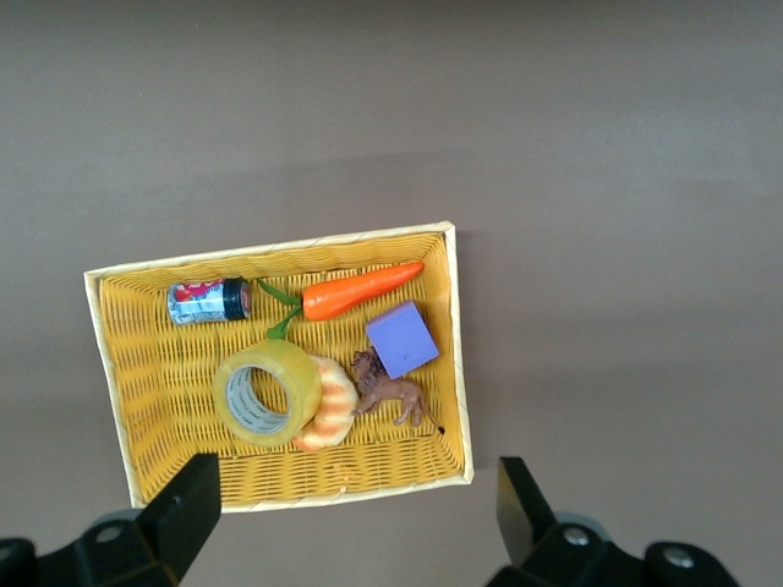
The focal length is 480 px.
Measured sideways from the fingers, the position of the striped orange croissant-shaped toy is 6.3 cm to the left.
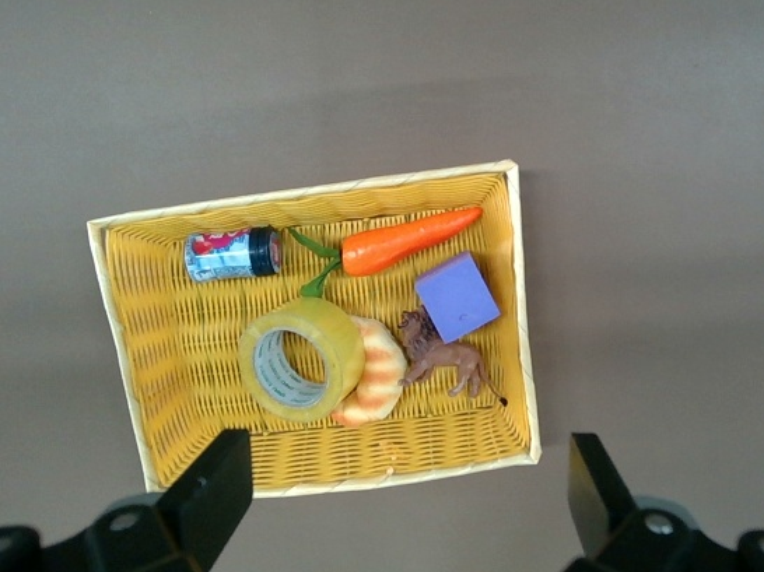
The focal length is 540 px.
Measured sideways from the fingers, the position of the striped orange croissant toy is 6.2 cm to the left.
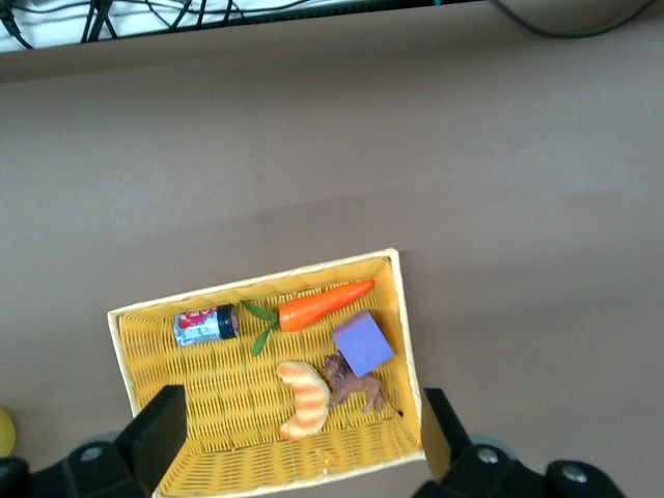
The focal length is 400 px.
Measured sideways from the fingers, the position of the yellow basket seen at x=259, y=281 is 8.3 cm to the left.
